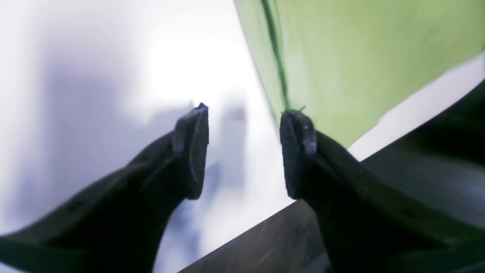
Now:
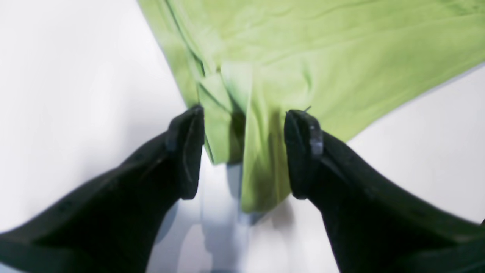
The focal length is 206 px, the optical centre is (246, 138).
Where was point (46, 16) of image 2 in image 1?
out of view
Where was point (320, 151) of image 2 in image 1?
on the gripper
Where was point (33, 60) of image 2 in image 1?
out of view
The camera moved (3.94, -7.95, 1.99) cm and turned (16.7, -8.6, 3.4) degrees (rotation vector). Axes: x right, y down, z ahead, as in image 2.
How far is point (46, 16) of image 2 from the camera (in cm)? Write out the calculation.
Match in image 1: out of view, so can't triangulate
Estimated depth ≈ 14.1 cm
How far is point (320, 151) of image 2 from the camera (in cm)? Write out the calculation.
Match in image 1: it moves with the camera, so can't triangulate
Estimated depth ≈ 7.8 cm
